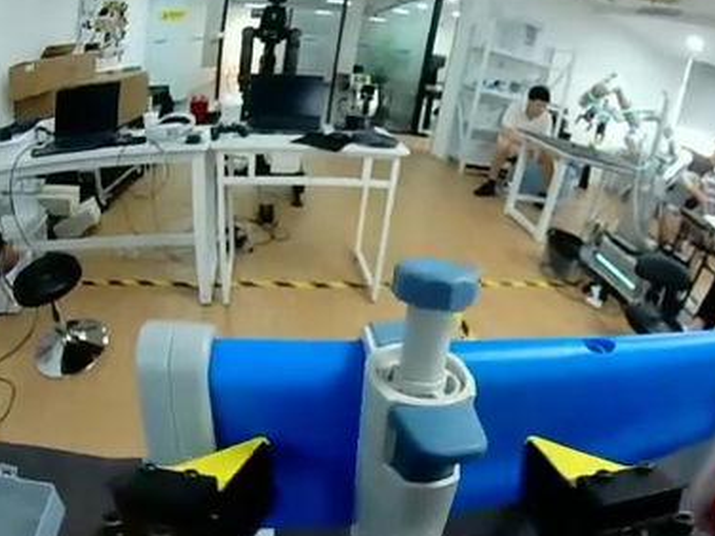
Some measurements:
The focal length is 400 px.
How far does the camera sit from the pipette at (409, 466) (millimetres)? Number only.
80
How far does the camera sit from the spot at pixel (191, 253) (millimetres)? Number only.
2157
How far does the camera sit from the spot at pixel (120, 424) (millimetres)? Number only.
1157
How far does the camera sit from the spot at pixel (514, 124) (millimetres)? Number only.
3457
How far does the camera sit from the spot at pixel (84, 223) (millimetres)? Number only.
2206
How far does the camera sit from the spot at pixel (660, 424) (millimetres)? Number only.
136
